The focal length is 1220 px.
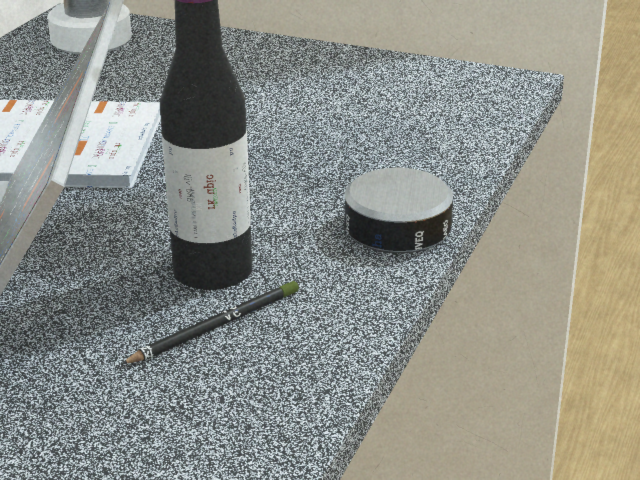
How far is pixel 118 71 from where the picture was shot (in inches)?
49.43

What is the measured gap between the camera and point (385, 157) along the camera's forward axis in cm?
108.0

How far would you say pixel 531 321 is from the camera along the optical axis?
61.69 inches

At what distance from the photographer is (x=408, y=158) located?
1078 mm

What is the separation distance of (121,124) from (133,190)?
10.8 cm

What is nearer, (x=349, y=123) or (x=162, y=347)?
(x=162, y=347)

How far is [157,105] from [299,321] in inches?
14.61

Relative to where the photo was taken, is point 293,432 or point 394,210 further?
point 394,210

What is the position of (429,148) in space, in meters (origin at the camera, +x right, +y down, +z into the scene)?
(0.098, -0.082, 1.095)

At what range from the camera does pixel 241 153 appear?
2.811 ft

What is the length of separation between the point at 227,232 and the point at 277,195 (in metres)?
0.152

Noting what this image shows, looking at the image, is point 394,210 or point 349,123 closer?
point 394,210

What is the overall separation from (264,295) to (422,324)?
116 millimetres

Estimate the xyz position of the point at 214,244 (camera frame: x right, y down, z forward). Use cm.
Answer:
(-7.6, 0.3, 87.6)

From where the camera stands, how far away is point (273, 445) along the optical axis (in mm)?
744

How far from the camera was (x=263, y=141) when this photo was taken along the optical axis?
111.0 centimetres

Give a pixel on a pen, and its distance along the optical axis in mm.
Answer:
(212, 322), 846 mm

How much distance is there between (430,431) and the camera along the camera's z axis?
1.720m
